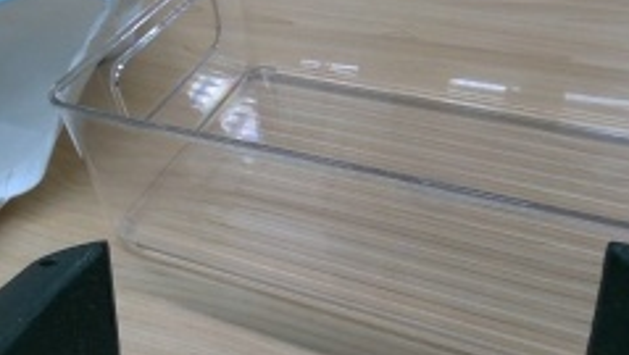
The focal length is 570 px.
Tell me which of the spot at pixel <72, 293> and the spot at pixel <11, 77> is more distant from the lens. The spot at pixel <11, 77>.
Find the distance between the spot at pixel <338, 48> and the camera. ~37.2 cm.
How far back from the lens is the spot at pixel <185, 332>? ~21.7 cm.
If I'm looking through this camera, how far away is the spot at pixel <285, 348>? ~21.0 cm.
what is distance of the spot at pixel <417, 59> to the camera ~35.6 cm.
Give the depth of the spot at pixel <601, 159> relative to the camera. ~28.0 cm.
